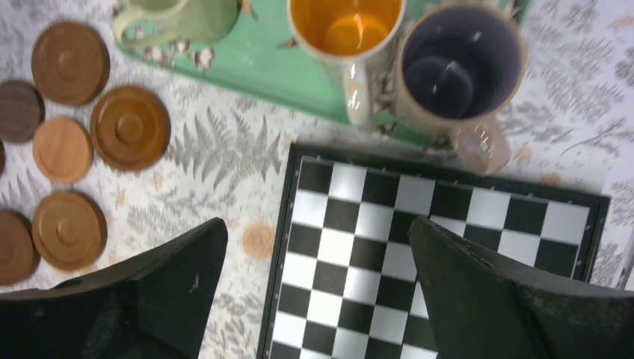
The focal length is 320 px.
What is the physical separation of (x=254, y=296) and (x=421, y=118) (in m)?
0.29

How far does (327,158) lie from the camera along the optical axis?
1.159 ft

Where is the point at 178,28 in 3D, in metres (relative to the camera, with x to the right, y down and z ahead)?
(-0.144, -0.157, 0.325)

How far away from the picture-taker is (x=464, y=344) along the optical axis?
9.4cm

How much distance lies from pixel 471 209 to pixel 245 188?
25.3cm

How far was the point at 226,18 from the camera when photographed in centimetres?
35.2

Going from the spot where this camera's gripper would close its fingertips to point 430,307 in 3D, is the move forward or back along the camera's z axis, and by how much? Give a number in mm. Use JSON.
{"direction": "back", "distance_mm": 25}

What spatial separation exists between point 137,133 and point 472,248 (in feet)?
1.38

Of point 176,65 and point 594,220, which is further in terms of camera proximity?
point 176,65

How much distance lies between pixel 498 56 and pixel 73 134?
0.50m

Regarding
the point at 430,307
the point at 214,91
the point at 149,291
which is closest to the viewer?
the point at 149,291

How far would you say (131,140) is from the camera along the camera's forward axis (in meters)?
0.41

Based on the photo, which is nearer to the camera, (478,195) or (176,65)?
(478,195)

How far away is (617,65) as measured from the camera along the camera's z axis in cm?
31.2

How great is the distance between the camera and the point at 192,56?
388 millimetres

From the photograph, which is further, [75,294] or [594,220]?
[594,220]

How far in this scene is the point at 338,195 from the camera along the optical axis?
1.157ft

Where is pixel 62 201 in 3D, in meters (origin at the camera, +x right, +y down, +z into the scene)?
(-0.346, 0.025, 0.429)

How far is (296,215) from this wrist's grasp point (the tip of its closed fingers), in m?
0.22

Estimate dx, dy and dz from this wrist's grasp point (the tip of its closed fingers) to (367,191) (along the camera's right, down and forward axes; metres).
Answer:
(0.051, -0.010, 0.197)

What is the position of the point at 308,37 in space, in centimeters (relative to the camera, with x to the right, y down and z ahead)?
(-1.0, -12.7, 28.0)

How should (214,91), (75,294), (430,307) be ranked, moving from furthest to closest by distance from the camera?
(214,91) > (430,307) > (75,294)

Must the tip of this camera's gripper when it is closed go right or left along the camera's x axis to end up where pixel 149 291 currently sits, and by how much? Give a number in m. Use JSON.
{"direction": "left", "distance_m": 0.043}

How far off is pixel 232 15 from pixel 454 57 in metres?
0.24

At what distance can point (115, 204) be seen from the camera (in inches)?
16.75

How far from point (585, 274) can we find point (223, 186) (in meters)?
0.40

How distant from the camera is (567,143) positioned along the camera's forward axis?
324mm
